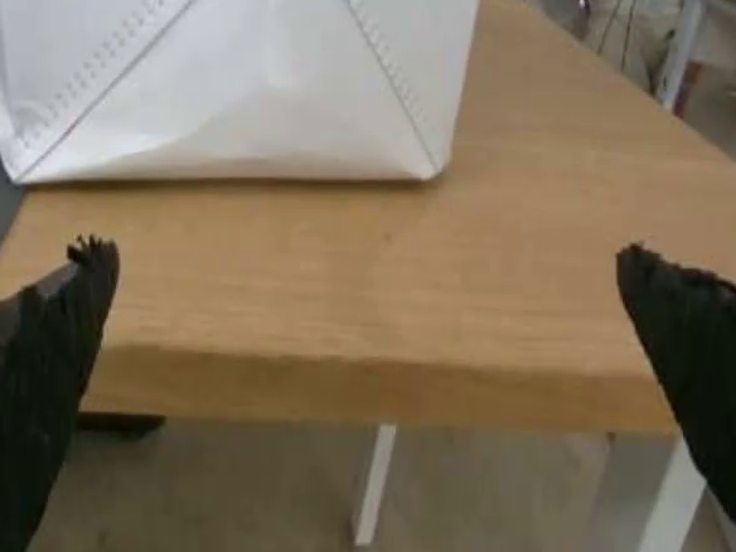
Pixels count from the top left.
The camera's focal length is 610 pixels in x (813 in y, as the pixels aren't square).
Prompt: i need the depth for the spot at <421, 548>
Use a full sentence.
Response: The spot at <421, 548> lies at roughly 118.8 cm from the camera.

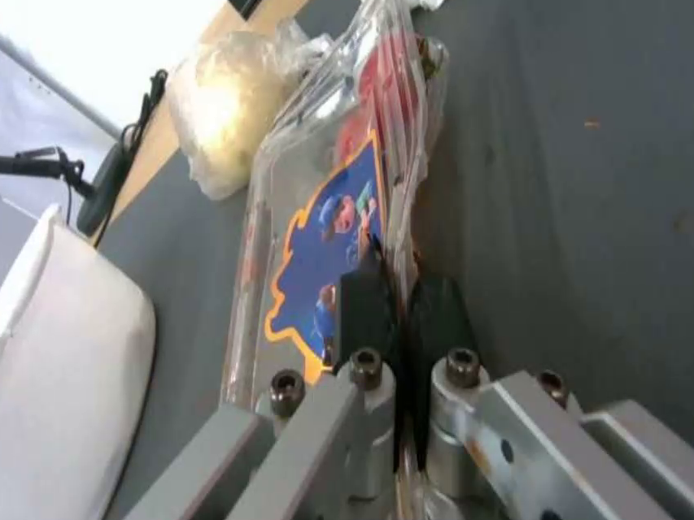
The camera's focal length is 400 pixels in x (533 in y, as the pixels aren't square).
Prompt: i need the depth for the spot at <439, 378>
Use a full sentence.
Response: The spot at <439, 378> lies at roughly 9.3 cm from the camera.

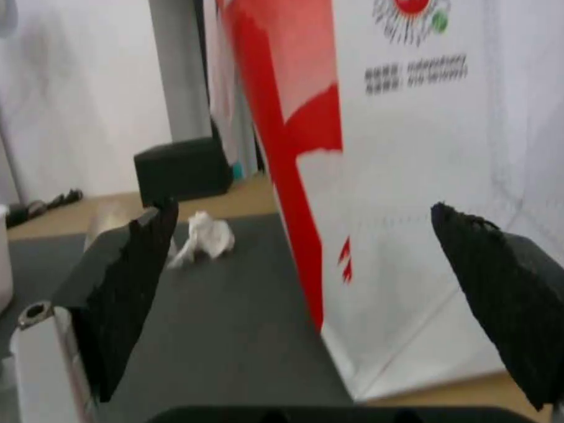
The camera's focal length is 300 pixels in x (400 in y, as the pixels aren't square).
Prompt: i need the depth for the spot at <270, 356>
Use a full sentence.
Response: The spot at <270, 356> lies at roughly 26.1 cm from the camera.

